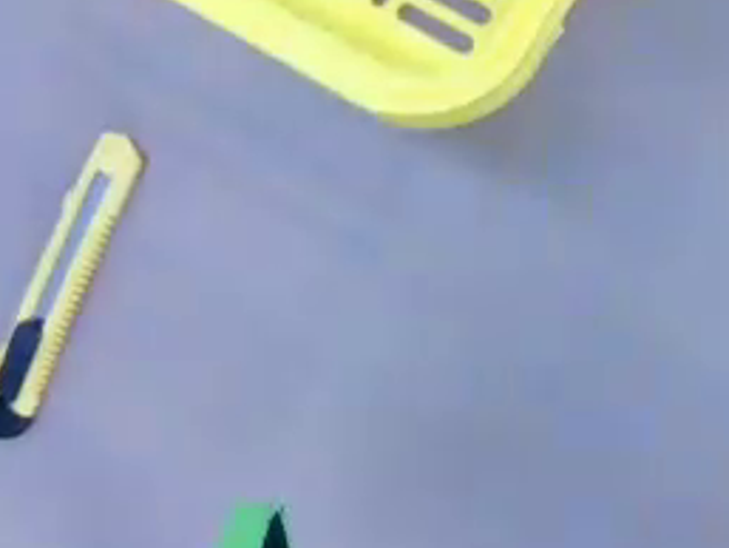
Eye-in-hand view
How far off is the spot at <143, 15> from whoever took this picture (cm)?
43.8

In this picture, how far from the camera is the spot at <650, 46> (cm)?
39.4

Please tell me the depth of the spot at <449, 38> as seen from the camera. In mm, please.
410

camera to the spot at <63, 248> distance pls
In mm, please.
438

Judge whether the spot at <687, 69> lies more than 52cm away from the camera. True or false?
false

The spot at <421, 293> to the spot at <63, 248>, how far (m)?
0.157

